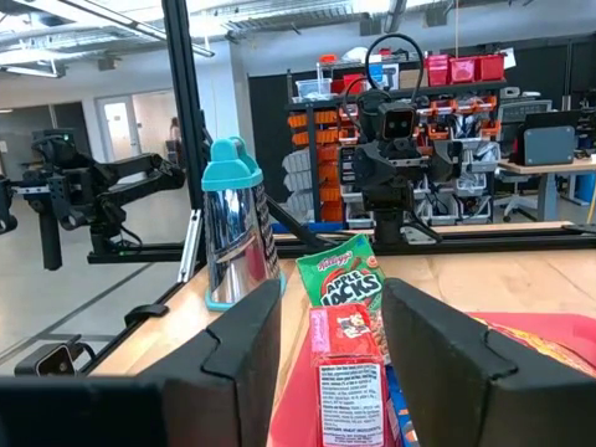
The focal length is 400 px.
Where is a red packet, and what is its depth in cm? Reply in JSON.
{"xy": [354, 399], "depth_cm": 23.2}
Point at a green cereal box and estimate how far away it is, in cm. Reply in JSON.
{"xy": [343, 277], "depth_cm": 37.1}
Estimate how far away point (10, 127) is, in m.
4.62
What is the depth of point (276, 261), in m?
0.63
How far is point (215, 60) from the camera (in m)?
4.84
